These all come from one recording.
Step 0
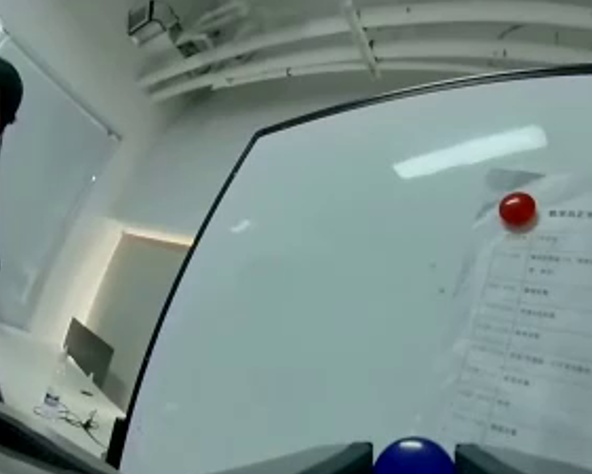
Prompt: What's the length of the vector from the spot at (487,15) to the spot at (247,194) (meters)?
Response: 1.326 m.

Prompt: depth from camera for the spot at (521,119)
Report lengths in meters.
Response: 0.255 m.

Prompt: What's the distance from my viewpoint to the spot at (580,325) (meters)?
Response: 0.137 m.

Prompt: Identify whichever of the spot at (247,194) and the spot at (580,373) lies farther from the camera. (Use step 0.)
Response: The spot at (247,194).

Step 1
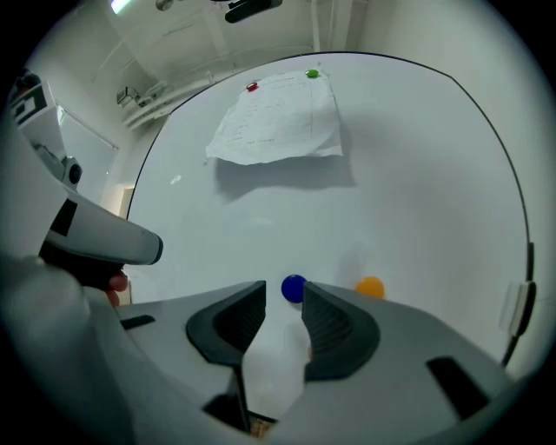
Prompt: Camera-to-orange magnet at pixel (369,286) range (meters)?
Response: 0.104 m.

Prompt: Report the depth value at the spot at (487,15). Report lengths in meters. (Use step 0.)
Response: 1.082 m.

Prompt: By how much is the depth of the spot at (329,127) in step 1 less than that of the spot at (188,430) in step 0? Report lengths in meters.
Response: 0.207 m.

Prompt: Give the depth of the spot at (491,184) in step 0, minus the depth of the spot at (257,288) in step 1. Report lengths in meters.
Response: 0.143 m.

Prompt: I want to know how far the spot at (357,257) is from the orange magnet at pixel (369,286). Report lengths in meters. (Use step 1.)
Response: 0.031 m.

